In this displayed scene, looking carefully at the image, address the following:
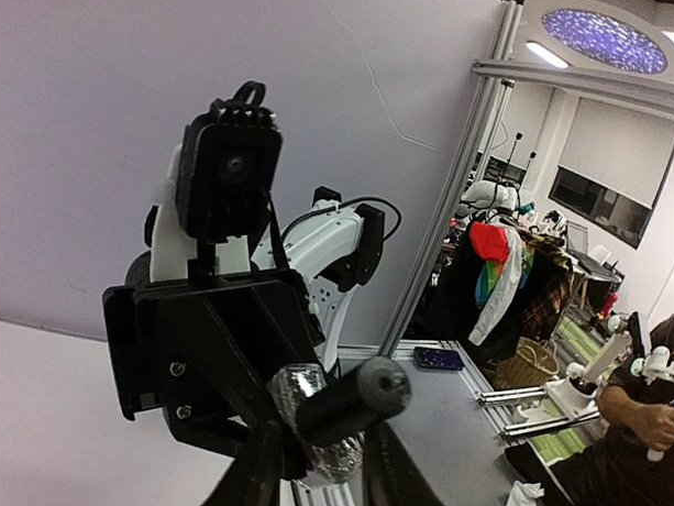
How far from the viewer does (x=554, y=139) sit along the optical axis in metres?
5.061

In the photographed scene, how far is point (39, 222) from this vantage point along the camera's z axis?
0.583 metres

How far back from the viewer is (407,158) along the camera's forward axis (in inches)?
28.56

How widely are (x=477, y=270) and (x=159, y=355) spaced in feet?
5.147

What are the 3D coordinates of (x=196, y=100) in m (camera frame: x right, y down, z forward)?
(-0.241, -0.261, 0.575)

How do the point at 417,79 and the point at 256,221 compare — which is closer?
the point at 256,221

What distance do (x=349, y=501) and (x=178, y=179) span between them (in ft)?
2.015

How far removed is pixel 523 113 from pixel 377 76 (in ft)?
18.009

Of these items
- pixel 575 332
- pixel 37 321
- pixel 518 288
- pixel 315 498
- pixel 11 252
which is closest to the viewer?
pixel 315 498

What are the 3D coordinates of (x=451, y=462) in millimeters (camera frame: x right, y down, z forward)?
(241, 438, 677)

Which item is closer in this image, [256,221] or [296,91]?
[256,221]

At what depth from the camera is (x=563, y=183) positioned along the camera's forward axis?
505.8cm

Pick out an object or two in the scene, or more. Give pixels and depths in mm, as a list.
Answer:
- small glittery bottle (302, 384): 110 mm

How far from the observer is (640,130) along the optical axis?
12.189 feet

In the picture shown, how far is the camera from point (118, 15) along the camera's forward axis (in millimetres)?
466

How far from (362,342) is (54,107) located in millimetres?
863

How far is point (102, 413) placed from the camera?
54.8cm

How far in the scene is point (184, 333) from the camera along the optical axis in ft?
0.406
